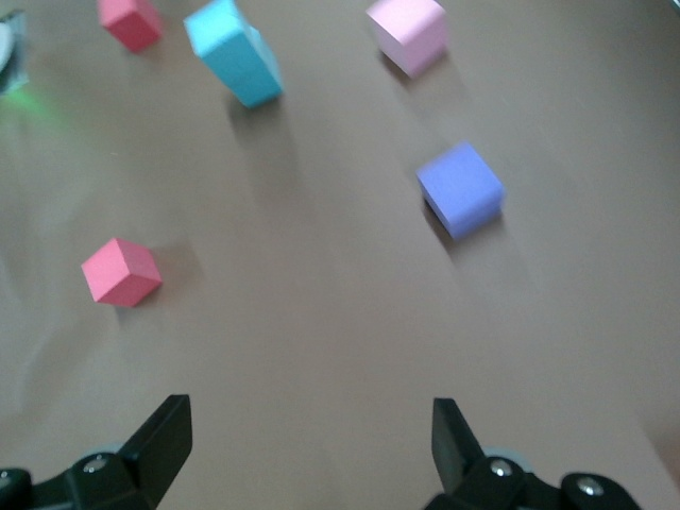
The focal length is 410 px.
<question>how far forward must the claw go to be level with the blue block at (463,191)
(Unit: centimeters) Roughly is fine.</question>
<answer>Along where the gripper points, the separation between its tips and the blue block at (463,191) is 24 cm.</answer>
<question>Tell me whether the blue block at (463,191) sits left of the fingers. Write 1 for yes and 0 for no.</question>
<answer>0</answer>
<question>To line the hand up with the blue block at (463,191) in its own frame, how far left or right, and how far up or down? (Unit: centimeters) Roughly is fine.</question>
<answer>To center the blue block at (463,191) on the tool axis, the gripper moves 13 cm right and 9 cm up.</answer>
